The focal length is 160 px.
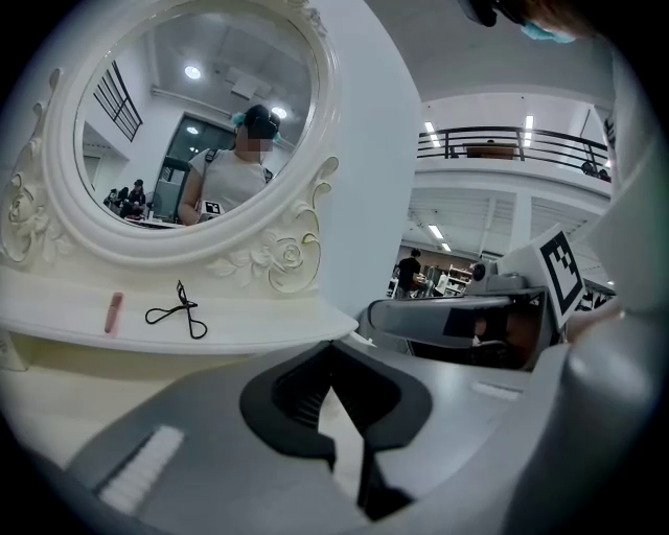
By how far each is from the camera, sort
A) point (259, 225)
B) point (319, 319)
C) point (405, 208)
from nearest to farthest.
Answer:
point (259, 225) < point (319, 319) < point (405, 208)

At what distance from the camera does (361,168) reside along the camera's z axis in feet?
1.387

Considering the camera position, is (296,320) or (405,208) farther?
(405,208)

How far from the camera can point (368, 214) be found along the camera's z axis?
1.632 ft

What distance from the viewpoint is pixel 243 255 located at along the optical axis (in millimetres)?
247

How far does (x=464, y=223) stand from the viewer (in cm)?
317.2

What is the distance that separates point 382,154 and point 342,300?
52.9 centimetres

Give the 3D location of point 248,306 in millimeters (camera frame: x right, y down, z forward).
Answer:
(-142, 70, 248)

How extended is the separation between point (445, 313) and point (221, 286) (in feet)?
0.973

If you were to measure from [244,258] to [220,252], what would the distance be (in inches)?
1.63

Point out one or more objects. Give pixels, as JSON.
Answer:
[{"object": "lipstick", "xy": [113, 310]}]

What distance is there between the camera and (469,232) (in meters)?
3.264

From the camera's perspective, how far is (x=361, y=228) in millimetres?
489

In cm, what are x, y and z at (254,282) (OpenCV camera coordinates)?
(-14.1, 3.1, 27.2)

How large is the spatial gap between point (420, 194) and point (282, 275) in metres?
3.499

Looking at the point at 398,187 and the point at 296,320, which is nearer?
the point at 296,320

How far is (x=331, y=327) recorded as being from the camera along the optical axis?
0.870 feet

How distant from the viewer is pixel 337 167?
31.3 centimetres
